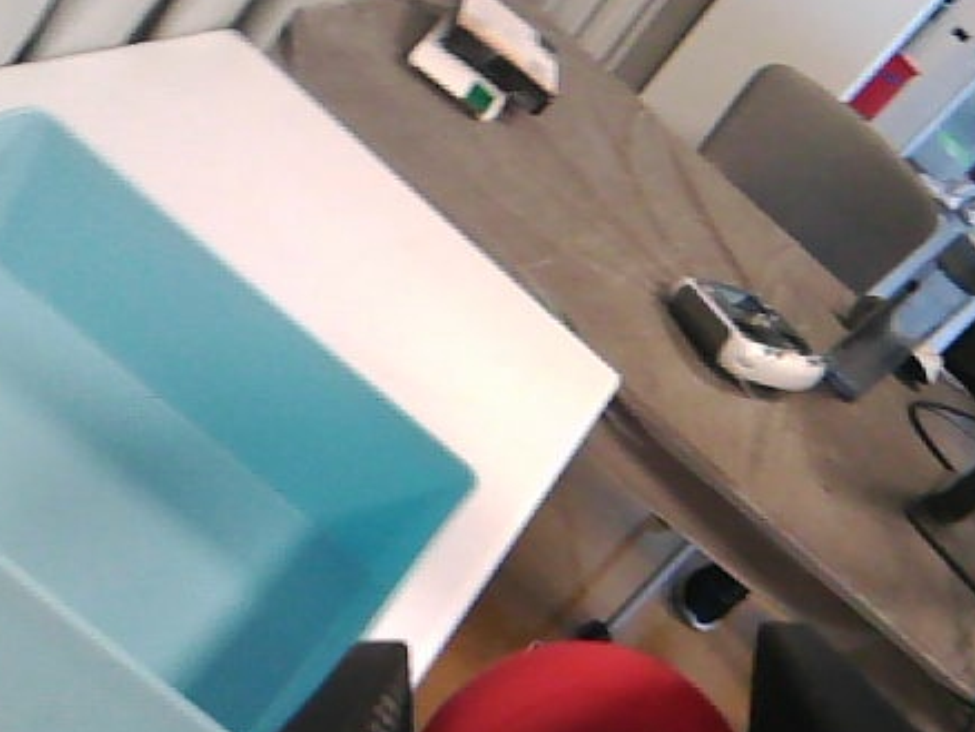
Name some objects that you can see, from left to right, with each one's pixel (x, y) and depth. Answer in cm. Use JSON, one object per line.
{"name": "white black electronic device", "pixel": [742, 337], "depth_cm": 120.2}
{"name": "gray office chair", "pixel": [800, 152], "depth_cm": 204.3}

